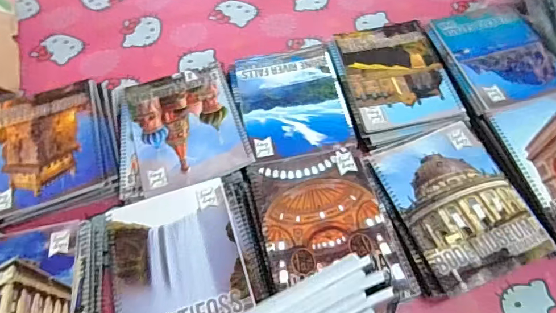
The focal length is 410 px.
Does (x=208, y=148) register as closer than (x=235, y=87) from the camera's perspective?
Yes

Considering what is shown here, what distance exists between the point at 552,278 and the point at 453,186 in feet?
0.521

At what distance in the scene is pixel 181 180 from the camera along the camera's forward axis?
1.803ft

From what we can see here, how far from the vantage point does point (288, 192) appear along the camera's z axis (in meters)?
0.527

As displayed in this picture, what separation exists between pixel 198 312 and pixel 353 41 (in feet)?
1.508

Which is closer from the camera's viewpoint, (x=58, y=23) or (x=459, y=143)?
(x=459, y=143)

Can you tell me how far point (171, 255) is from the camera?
494 mm

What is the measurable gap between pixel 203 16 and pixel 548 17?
583mm

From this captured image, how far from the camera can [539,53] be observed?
612mm

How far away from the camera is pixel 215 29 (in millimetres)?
762

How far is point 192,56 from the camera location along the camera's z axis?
2.392 ft

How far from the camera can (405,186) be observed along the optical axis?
1.687 feet

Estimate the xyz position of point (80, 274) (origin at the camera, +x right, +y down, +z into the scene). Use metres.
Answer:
(-0.229, 0.137, 0.495)

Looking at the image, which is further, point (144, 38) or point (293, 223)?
point (144, 38)

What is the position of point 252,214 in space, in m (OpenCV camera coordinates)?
(-0.031, 0.072, 0.518)

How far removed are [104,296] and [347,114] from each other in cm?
38.9

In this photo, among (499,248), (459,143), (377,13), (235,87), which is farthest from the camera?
(377,13)

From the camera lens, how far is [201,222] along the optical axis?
513 mm

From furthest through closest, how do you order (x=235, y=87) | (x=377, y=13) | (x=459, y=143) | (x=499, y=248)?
1. (x=377, y=13)
2. (x=235, y=87)
3. (x=459, y=143)
4. (x=499, y=248)

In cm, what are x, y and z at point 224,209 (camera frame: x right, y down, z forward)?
(-6.7, 6.7, 52.1)

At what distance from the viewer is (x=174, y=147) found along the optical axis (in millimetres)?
577

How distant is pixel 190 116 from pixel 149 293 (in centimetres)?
24.8

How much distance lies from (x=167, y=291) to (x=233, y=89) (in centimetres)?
29.8
